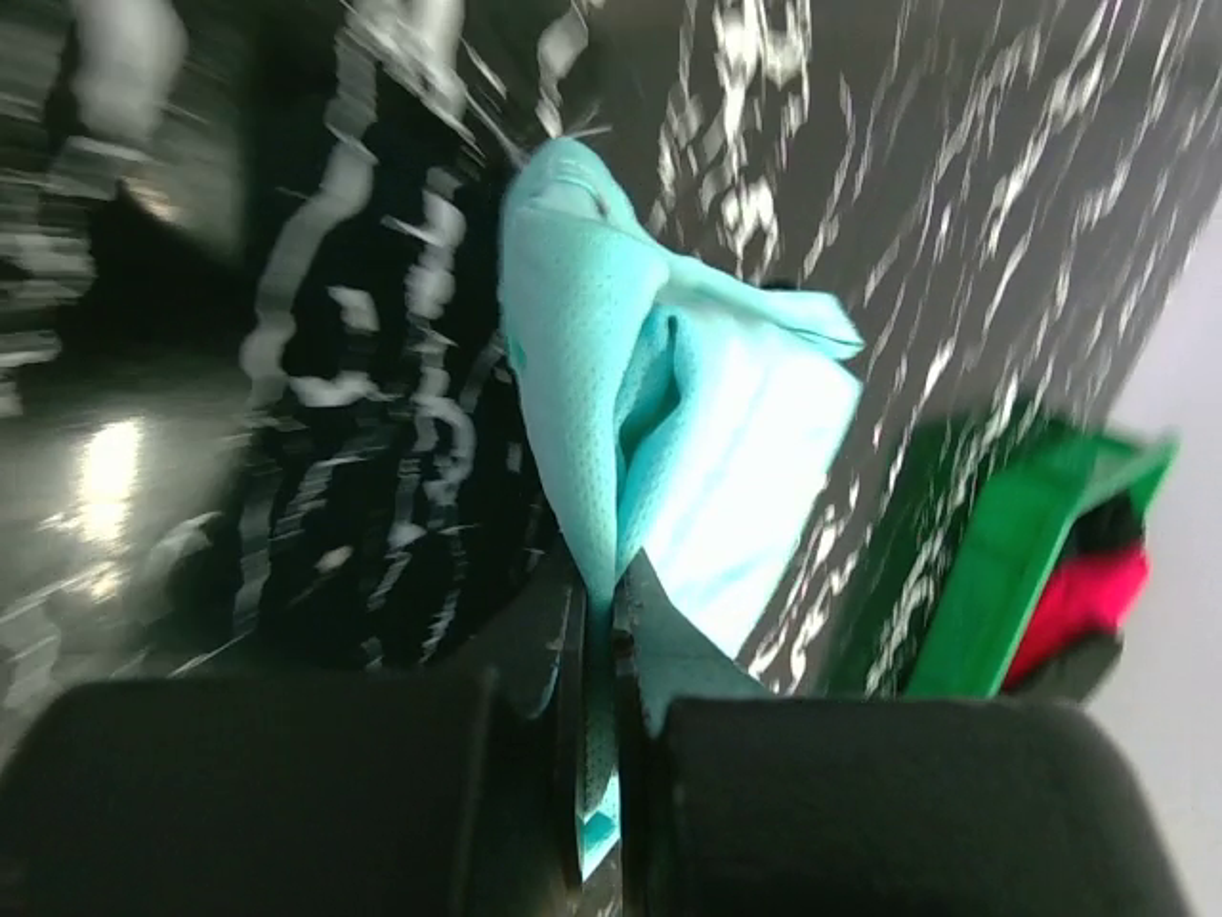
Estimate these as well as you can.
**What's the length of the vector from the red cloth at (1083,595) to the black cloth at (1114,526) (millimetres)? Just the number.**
74

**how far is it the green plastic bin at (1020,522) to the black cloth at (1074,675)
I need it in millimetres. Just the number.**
185

